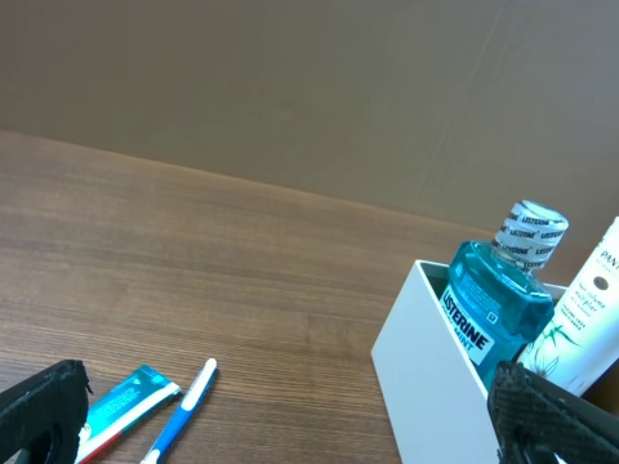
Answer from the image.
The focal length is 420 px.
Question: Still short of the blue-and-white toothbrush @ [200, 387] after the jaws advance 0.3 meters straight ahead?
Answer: no

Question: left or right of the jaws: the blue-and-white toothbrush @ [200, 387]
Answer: left

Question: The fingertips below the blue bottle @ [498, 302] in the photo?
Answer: yes

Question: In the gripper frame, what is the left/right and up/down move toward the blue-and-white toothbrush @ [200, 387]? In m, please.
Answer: left 0.060 meters, down 0.144 meters

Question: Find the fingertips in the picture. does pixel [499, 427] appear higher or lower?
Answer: lower

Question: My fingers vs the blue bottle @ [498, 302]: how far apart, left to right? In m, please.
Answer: right 0.127 meters

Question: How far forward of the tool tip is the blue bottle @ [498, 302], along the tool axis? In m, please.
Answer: about 0.139 meters

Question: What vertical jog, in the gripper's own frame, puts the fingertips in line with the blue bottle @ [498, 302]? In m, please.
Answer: down 0.077 meters

